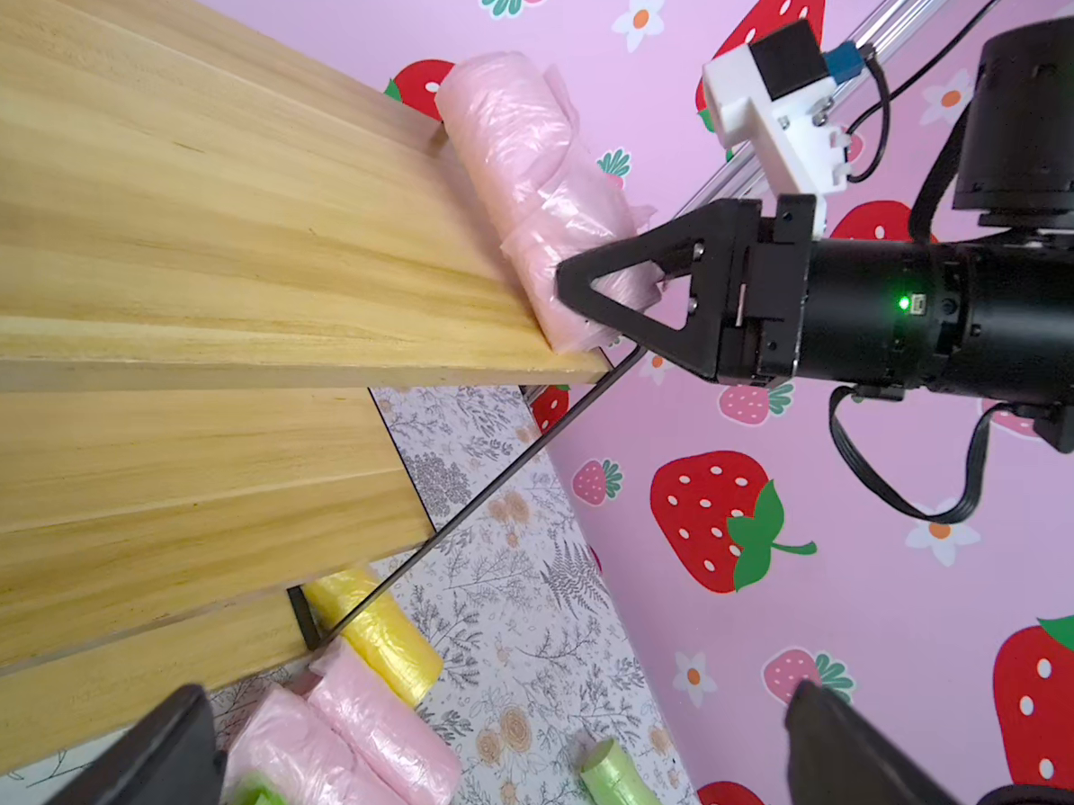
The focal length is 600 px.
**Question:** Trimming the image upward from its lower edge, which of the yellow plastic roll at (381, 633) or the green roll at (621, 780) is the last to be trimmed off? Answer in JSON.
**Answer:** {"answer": "the yellow plastic roll"}

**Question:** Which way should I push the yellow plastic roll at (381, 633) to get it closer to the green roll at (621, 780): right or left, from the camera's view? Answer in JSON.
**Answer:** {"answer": "right"}

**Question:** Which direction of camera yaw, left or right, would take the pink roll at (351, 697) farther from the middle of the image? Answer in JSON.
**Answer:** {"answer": "right"}

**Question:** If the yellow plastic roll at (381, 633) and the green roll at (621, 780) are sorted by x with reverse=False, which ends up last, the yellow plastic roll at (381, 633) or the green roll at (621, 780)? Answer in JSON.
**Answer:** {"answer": "the green roll"}

